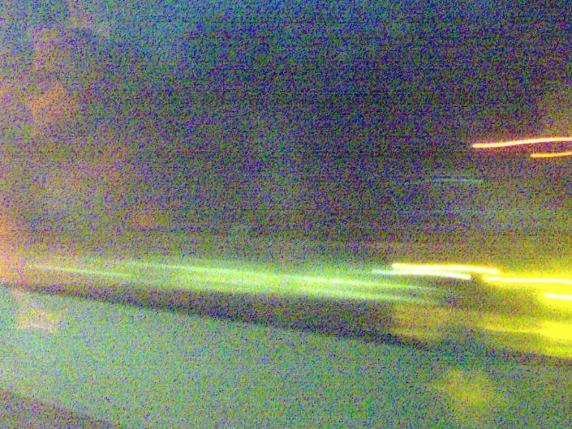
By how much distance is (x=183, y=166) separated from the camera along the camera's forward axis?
2398 inches

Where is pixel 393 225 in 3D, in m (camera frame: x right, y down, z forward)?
(5.60, 0.52, 41.47)

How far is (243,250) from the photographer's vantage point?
44962 millimetres

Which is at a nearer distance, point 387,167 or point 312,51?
point 387,167

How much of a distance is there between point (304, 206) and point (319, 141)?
7.36 meters

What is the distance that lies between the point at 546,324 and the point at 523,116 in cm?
403

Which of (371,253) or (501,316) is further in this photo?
(371,253)

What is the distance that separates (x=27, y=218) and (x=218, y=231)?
2542 centimetres

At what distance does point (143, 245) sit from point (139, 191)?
1063cm

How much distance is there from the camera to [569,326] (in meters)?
15.1

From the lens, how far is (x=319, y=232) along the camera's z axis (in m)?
43.9

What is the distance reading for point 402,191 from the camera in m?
44.7

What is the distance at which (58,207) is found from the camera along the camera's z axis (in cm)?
6526

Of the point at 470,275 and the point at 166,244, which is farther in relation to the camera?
the point at 166,244

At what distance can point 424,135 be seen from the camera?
46.7 m

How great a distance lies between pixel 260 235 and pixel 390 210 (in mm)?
7920

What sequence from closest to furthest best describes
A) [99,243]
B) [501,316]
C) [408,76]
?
[501,316], [408,76], [99,243]

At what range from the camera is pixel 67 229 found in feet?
197

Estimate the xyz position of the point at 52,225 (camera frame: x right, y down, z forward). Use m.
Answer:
(-17.69, 0.77, 62.76)

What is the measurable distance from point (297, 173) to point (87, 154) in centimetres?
2878

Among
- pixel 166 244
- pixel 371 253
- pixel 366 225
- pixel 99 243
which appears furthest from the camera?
pixel 99 243

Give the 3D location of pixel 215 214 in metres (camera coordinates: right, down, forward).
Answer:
(-4.31, -0.03, 50.61)

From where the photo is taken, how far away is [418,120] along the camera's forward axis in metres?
44.8
